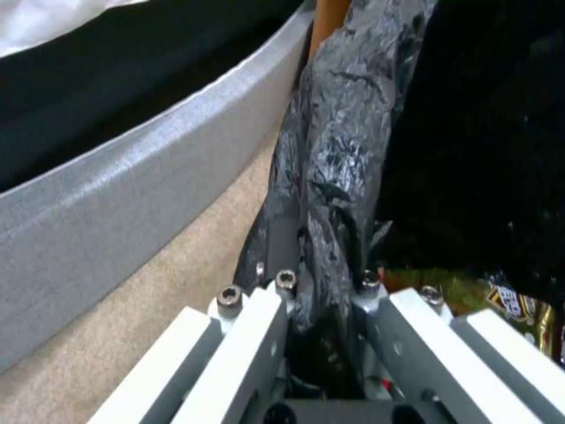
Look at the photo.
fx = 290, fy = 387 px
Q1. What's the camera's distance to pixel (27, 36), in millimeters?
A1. 260 millimeters

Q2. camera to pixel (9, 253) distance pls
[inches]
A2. 12.4 inches

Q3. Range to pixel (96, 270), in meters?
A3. 0.418 meters

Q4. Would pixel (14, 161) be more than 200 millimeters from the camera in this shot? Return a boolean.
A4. True

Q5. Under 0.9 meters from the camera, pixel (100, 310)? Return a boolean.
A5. True

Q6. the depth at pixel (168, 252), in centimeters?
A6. 52.2 centimeters

